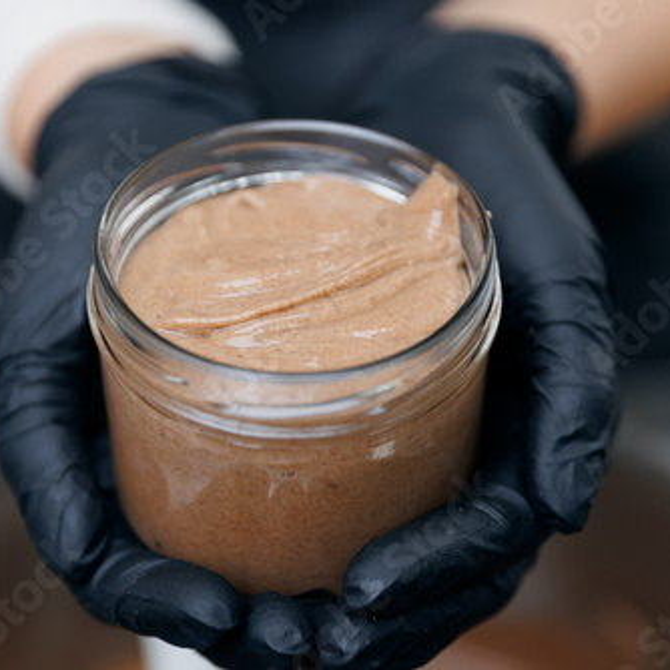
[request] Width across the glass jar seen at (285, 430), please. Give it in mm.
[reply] 81 mm
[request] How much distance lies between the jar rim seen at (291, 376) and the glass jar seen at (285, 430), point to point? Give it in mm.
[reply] 14 mm
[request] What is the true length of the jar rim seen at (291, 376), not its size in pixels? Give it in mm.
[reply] 84 mm
